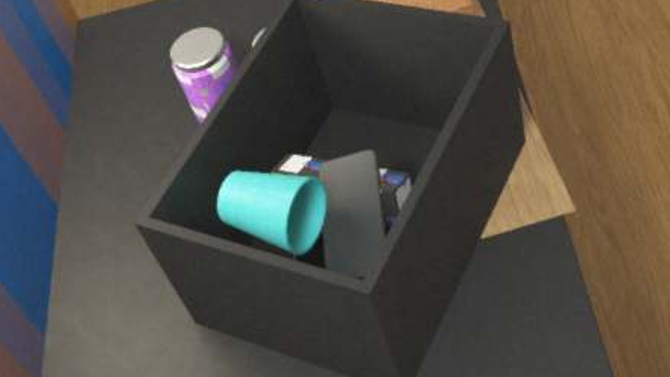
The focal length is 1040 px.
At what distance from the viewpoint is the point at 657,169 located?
7.845 feet

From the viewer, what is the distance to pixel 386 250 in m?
1.072

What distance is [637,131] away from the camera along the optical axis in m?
2.470

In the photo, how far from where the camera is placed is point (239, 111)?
4.248ft

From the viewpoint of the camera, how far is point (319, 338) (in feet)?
3.903

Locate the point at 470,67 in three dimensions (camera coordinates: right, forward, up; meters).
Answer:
(0.170, 1.316, 0.152)

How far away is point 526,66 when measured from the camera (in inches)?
105.43

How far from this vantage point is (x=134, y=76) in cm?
166.9

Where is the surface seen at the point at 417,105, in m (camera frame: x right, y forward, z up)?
(0.112, 1.427, 0.113)

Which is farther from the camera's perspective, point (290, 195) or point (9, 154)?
point (9, 154)

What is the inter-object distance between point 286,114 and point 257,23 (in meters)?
0.331

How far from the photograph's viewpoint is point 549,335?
1.220 meters

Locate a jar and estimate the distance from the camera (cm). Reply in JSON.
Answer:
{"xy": [202, 67], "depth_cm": 145.1}

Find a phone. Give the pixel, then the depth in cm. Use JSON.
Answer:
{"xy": [353, 213], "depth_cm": 118.1}

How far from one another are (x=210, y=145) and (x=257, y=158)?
119mm

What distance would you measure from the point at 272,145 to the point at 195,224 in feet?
0.602

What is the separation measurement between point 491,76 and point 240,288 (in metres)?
0.381

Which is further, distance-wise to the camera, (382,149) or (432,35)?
(382,149)

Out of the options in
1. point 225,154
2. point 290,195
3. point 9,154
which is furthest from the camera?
point 9,154

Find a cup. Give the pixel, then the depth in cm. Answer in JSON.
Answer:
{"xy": [271, 204], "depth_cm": 112.9}
